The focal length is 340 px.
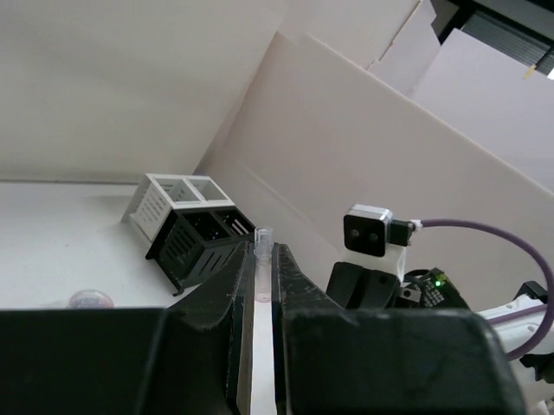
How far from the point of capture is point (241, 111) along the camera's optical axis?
100.7 cm

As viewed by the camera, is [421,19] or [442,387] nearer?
[442,387]

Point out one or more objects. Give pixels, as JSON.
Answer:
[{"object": "small clear pen cap", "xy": [262, 238]}]

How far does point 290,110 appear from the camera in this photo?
3.019 feet

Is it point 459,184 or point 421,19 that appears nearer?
point 459,184

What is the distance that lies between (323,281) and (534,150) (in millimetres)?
1348

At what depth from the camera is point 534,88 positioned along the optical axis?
1578 millimetres

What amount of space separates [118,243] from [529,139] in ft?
5.895

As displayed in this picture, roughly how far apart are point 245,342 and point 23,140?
2.384 ft

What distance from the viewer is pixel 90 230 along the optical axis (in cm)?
64.8

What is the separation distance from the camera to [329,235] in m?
0.892

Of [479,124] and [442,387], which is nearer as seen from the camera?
[442,387]

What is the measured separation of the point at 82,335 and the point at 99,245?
67.8 centimetres

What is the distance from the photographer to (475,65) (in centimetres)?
171.7

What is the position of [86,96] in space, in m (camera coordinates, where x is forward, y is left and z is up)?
(0.642, 0.368, 0.222)

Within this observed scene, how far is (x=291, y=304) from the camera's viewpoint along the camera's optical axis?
0.080 metres

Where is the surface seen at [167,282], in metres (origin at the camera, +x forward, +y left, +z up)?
(0.657, 0.218, -0.136)

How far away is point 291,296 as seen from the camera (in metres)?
0.086
